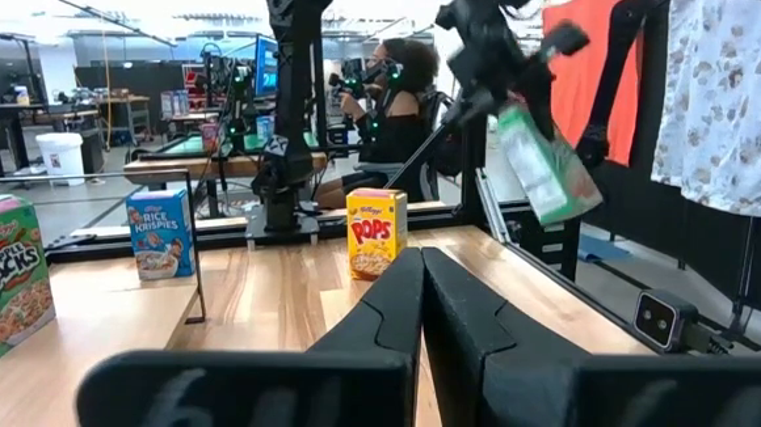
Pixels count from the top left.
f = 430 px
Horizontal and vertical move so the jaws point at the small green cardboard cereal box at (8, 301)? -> Left by 0.339 m, down by 0.157 m
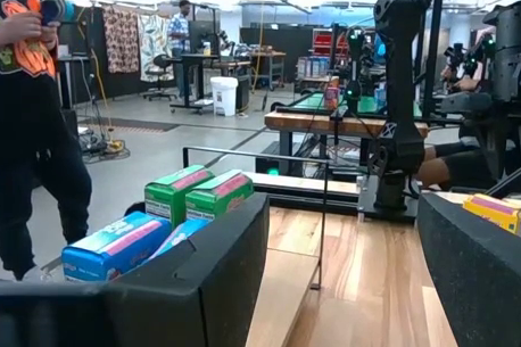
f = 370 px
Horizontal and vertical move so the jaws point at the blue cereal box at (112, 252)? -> Left by 0.155 m, down by 0.104 m
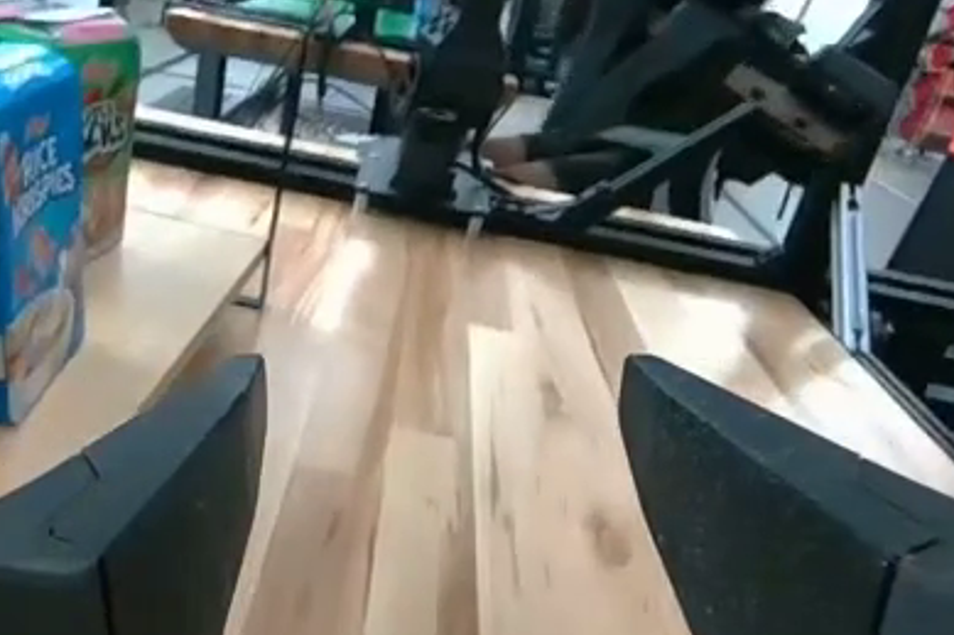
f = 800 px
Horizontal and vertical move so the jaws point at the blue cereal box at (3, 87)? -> Left by 0.136 m, up by 0.019 m
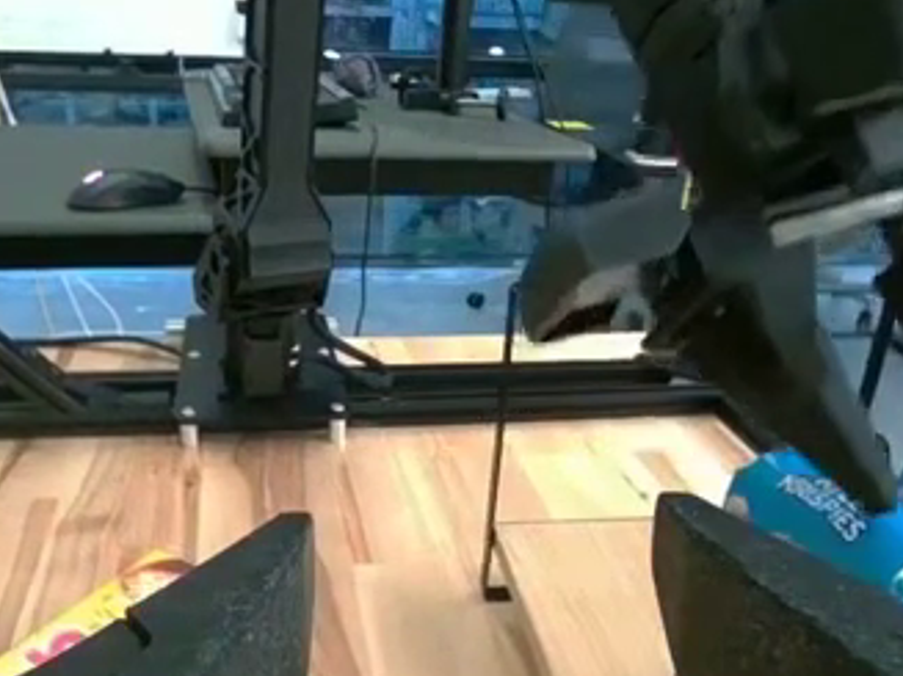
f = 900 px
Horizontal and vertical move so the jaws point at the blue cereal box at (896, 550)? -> Right by 0.126 m, down by 0.078 m
